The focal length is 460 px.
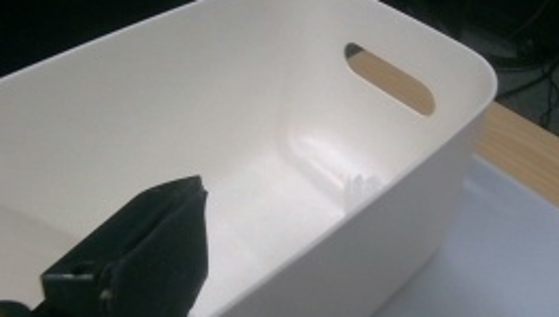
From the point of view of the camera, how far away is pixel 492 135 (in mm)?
428

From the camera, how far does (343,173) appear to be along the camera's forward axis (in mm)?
374

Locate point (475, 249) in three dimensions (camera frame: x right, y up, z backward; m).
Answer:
(0.143, -0.067, -0.319)

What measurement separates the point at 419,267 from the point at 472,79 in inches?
5.08

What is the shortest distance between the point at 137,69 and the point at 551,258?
0.308 m

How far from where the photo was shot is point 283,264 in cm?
16.2

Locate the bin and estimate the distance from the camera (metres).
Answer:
(302, 169), 0.388 metres

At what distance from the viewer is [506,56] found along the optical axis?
1.525m

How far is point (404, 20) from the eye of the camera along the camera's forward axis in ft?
0.891

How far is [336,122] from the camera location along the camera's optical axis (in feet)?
1.204

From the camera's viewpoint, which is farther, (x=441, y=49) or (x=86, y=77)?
(x=86, y=77)

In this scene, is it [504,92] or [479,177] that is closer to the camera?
[479,177]

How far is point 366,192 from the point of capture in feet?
1.174

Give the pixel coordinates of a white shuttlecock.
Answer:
[360,186]

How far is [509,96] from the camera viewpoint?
4.616 ft

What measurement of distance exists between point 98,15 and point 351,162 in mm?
937

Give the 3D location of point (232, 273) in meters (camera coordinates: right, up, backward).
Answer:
(-0.032, -0.081, -0.331)

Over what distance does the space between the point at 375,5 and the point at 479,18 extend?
52.86 inches

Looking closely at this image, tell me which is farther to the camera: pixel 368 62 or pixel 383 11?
pixel 368 62
